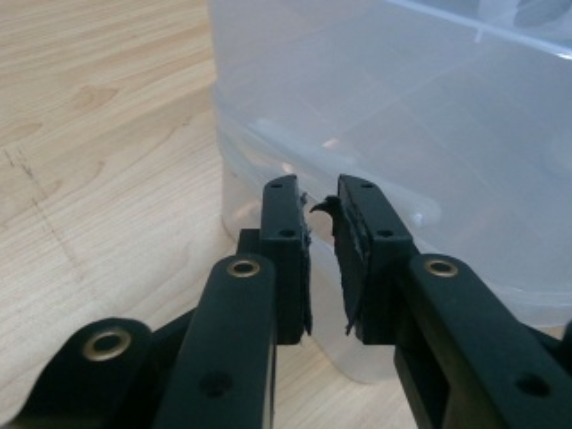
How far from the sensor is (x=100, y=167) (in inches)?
11.77

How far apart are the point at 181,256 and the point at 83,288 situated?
0.215 feet

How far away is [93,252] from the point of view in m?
0.267

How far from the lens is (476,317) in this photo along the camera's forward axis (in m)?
0.061

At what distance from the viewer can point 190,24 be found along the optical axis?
39.1 cm

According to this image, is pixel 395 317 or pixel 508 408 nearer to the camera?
pixel 508 408

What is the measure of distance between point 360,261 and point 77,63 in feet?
1.167

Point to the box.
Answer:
(463, 152)

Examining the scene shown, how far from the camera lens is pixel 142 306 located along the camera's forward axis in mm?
256

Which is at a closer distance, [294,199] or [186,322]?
[186,322]

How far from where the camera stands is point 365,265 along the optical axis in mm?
84

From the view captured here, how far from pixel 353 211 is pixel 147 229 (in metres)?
0.219

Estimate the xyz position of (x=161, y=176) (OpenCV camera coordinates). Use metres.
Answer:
(-0.097, -0.030, 0.304)

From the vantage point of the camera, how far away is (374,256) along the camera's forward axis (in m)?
0.082

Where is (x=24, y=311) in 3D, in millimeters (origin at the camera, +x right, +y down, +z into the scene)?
(-164, 61, 242)

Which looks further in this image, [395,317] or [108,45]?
[108,45]

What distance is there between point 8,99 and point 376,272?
0.352 m

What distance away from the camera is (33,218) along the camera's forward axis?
0.271 metres
